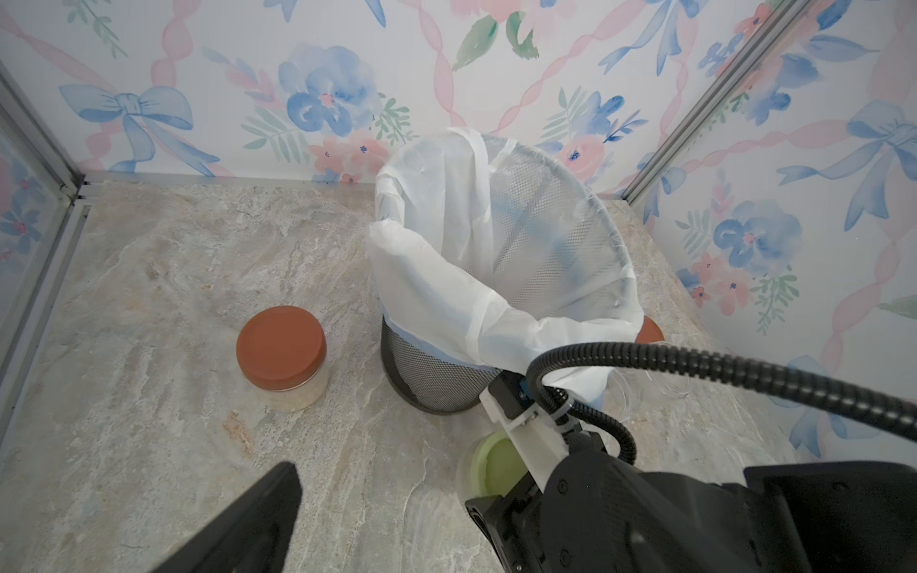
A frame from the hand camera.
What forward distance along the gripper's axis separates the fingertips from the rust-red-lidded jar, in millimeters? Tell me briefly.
Approximately 202mm.
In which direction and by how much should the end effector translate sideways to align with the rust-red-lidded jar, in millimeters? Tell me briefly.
Roughly 172mm to the left for the rust-red-lidded jar.
